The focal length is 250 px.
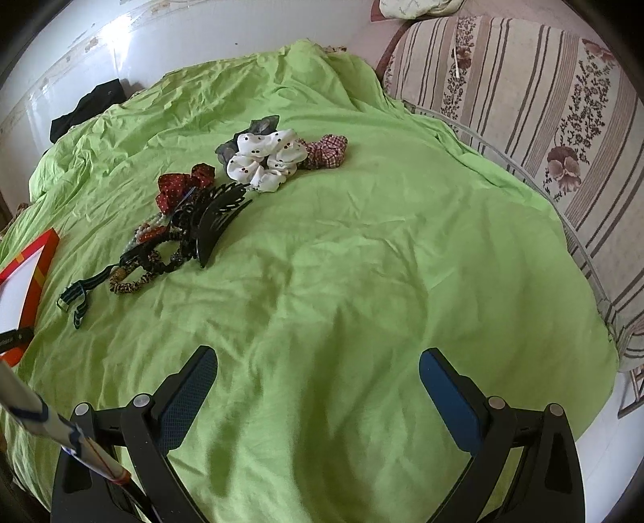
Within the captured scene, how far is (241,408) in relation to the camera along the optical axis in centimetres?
12.1

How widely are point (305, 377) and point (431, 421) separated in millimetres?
78

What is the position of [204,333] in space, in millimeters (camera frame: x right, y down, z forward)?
(-79, 39, 157)

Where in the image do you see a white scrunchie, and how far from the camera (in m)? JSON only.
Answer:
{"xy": [266, 159], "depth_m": 0.252}

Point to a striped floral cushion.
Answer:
(543, 101)

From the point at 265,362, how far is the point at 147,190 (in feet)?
1.182

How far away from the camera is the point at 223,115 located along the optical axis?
0.440 m

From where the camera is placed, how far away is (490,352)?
0.123 m

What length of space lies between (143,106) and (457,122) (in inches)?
27.32

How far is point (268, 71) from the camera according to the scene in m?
0.424

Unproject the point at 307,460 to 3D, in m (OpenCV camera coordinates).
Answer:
(-0.005, 0.094, 0.102)

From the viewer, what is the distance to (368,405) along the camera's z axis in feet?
0.400

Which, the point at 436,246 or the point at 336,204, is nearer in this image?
the point at 436,246

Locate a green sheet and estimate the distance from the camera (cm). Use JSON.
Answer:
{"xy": [362, 262], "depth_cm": 19.3}

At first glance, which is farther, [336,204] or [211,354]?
[336,204]

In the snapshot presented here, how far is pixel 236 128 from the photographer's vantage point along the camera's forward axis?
17.10 inches

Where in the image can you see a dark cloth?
(89, 107)

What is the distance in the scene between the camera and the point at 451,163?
30.9cm

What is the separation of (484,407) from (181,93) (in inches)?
27.19

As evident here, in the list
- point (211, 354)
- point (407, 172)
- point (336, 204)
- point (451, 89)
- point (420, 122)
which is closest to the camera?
point (211, 354)

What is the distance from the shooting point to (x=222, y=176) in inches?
12.43
